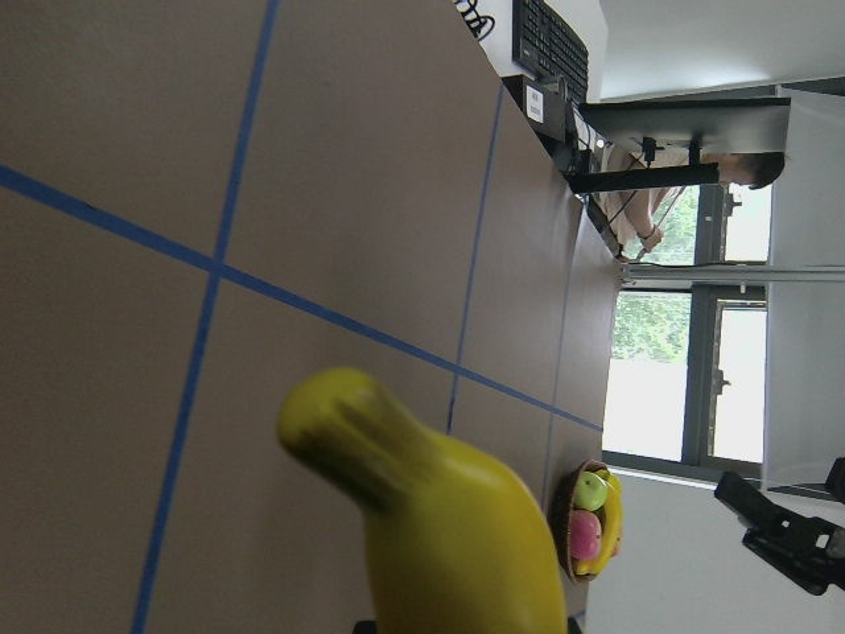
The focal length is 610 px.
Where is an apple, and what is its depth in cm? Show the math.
Position in the image: (590, 489)
Opposite edges: (587, 509), (594, 474)
Size in the image = √((594 - 587)² + (509 - 474)²) = 36 px
Physical size ≈ 6.5 cm
Depth = focal length × physical size / size in the image = 610 × 6.5 / 36 = 110.1 cm
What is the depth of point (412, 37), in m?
0.63
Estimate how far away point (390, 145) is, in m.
0.61
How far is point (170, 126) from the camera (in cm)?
39.2
